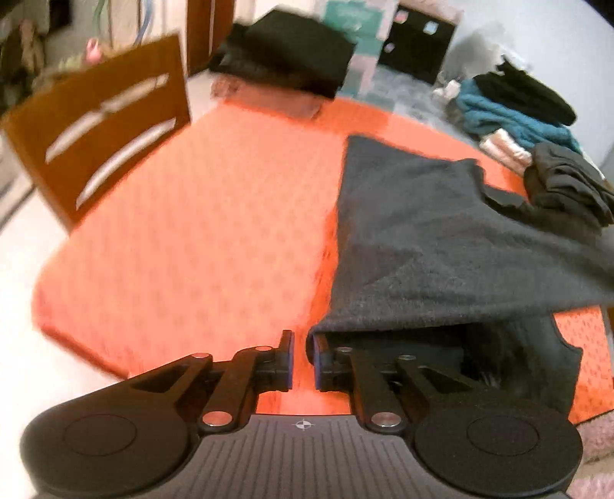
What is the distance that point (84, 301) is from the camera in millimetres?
203

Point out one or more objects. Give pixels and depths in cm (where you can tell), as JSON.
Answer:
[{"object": "dark grey garment", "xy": [415, 238]}, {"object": "wooden chair", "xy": [104, 127], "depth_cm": 39.9}, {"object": "orange tablecloth", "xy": [184, 230], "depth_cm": 26.6}]

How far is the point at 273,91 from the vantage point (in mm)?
415

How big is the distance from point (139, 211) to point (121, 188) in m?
0.056

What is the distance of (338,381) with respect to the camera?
92 mm

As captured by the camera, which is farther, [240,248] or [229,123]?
[229,123]

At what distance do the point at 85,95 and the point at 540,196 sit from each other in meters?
0.835

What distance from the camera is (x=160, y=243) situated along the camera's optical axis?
25.2 centimetres

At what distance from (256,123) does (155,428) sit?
0.442 metres

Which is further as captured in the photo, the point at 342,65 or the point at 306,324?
the point at 342,65

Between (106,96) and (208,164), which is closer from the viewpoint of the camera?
(208,164)

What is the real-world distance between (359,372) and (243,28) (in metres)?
0.480

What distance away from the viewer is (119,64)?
0.362 metres

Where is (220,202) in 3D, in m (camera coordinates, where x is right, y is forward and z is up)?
(-0.088, 0.294, 0.070)

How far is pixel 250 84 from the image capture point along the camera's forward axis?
410 millimetres

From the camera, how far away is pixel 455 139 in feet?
1.741

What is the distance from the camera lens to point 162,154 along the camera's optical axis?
0.332 metres

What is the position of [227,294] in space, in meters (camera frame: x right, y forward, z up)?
(-0.063, 0.235, -0.023)
